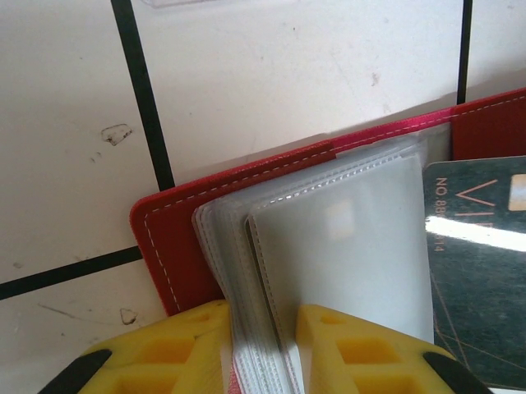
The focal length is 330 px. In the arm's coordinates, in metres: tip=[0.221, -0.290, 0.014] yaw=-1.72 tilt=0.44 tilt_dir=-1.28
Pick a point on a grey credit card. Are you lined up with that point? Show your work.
Grey credit card: pixel (475, 197)
Spot straight below the gripper: (266, 317)
Gap right in the image: about 0.062 m
Gap up in the image: about 0.033 m
Image right, in the arm's axes = (cos(yaw), sin(yaw)) = (cos(-1.72), sin(-1.72)) = (-0.149, -0.989)
Image up, in the arm's axes = (-sin(yaw), cos(yaw)) = (0.989, -0.149)
Move = gap right * image right + gap up * image up = 0.062 * (-0.149, -0.989) + 0.033 * (0.989, -0.149) = (0.023, -0.066) m
New position = tip + move = (0.221, -0.290) + (0.023, -0.066) = (0.244, -0.356) m
Distance to move = sqrt(0.023^2 + (-0.066)^2) = 0.070 m
Lined up (within 0.02 m)? 0.070 >= 0.02, so no
